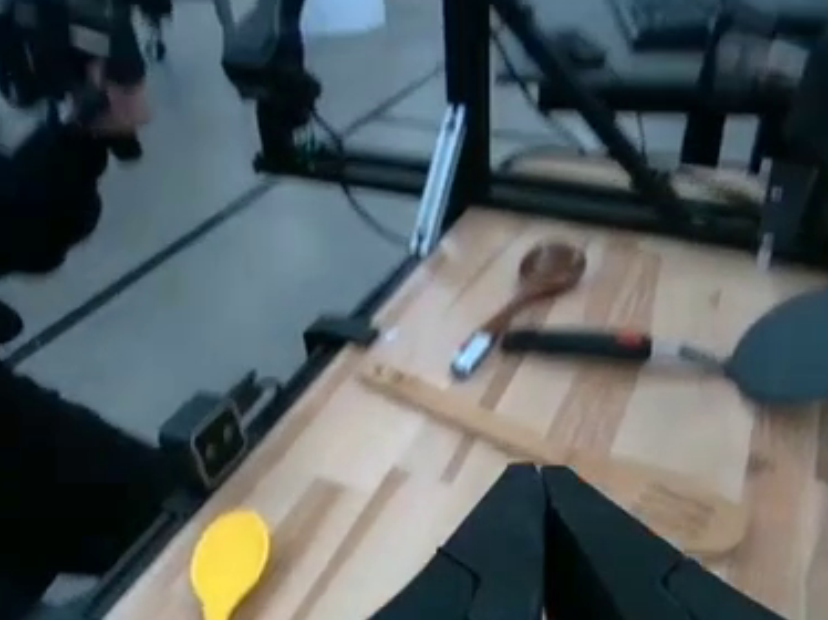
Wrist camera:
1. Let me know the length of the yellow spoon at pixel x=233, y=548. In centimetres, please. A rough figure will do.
6
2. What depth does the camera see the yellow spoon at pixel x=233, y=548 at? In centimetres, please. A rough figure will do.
42
